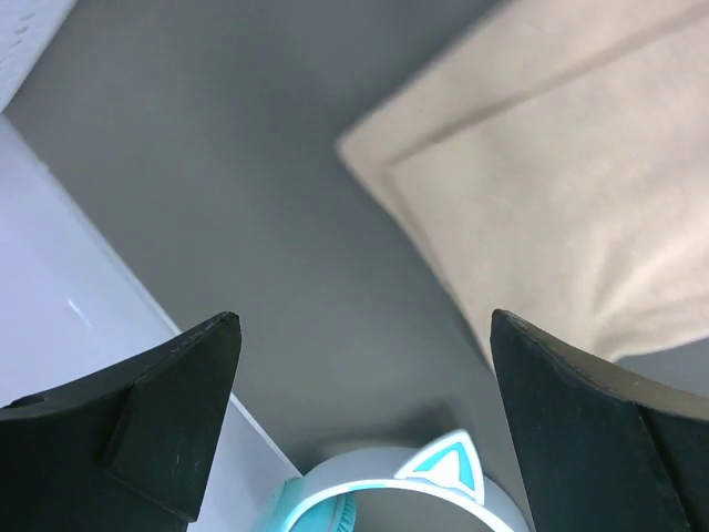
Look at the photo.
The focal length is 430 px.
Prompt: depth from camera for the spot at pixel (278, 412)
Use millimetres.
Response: around 307 mm

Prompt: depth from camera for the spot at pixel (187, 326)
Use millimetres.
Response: around 299 mm

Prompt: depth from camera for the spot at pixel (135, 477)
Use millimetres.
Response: around 84 mm

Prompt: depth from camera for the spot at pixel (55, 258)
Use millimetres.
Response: around 312 mm

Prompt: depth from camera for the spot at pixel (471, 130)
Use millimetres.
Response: around 192 mm

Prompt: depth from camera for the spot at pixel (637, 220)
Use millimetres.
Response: around 187 mm

